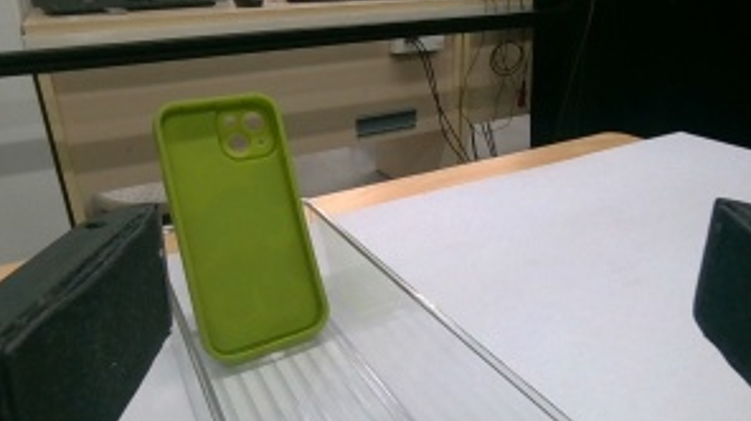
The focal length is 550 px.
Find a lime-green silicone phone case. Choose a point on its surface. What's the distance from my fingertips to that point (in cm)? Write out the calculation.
Where the fingertips would meet: pixel (421, 223), depth: about 11.4 cm
Lime-green silicone phone case: pixel (222, 143), depth: about 33.8 cm
Forward = object depth - fingertip depth = 33.8 - 11.4 = 22.4 cm
Right of the fingertips: about -10.4 cm
Down from the fingertips: about -3.5 cm
Straight-line distance = sqrt(forward^2 + right^2 + down^2) = sqrt(22.4^2 + (-10.4)^2 + (-3.5)^2) = 24.9 cm
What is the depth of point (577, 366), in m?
0.310
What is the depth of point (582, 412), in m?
0.278
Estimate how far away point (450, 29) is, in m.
1.345
